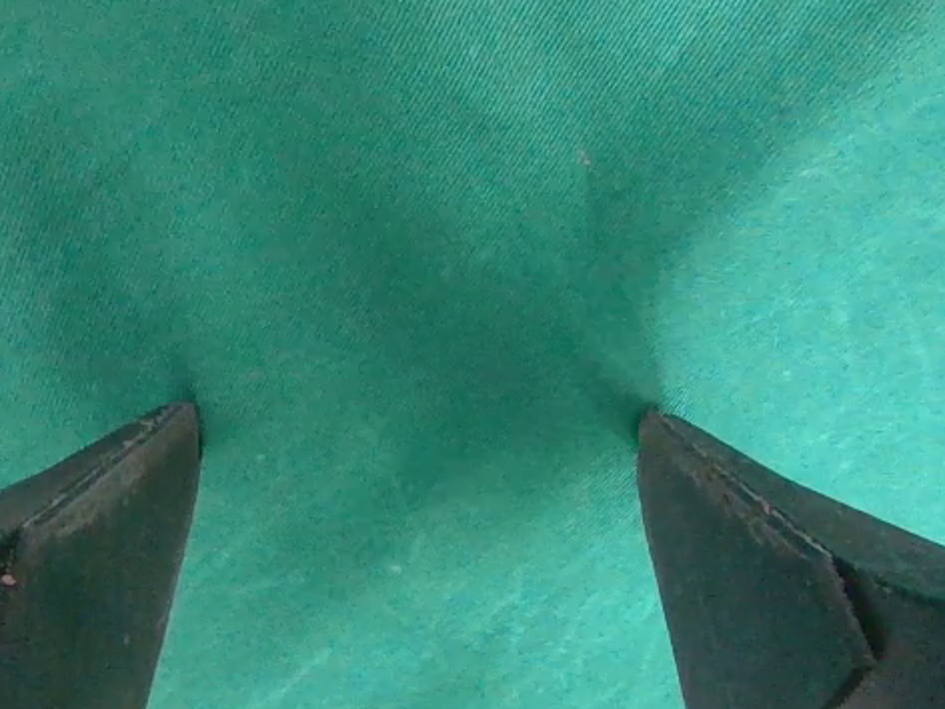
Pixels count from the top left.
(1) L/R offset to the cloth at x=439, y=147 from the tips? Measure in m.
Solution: 0.004m to the right
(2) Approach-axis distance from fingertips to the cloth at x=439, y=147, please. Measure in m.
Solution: 0.018m
